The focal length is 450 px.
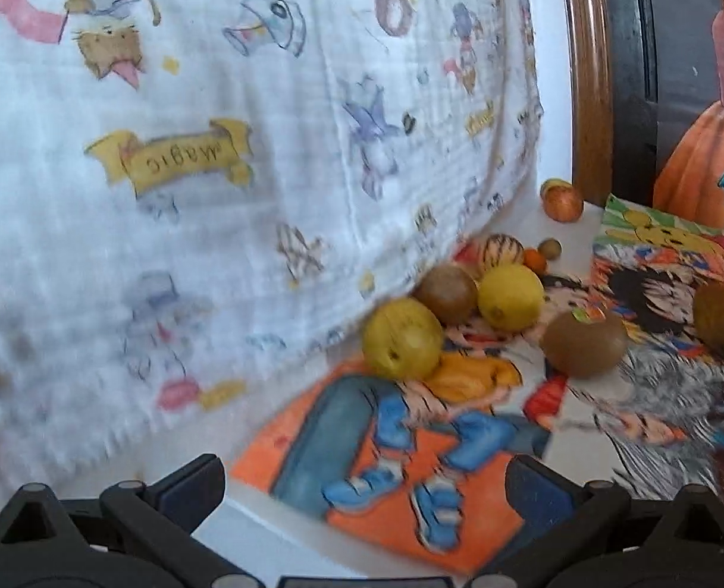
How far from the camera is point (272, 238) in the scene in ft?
0.645

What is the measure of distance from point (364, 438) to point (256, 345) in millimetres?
78

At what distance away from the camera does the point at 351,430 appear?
0.773 feet

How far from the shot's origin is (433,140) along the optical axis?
0.984 ft

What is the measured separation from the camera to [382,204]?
0.852ft

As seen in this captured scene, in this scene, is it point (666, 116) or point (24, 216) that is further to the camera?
point (666, 116)

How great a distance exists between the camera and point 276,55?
6.86 inches

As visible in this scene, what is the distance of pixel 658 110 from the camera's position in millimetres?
728

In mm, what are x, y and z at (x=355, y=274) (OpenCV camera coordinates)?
(-4, -11, 252)

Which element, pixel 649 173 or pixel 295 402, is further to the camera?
pixel 649 173

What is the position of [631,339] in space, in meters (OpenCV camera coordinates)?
(0.219, 0.031, 0.309)

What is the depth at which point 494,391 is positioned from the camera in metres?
0.272

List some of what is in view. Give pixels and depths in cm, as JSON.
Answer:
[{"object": "brown kiwi", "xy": [586, 343], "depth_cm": 25.6}, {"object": "yellow lemon", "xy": [510, 297], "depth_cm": 32.0}, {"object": "orange-red fruit", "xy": [562, 201], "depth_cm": 62.1}, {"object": "colourful cartoon mat", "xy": [421, 450], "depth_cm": 22.0}, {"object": "white cartoon-print cloth", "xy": [183, 147], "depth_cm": 14.9}, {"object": "yellow-green fruit", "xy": [401, 339], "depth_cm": 26.1}]

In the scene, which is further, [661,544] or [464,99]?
[464,99]

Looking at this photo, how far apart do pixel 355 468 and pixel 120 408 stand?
11.8 centimetres

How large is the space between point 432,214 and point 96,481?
0.275 m

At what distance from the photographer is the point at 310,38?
0.186 metres

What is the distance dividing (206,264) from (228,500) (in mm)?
118
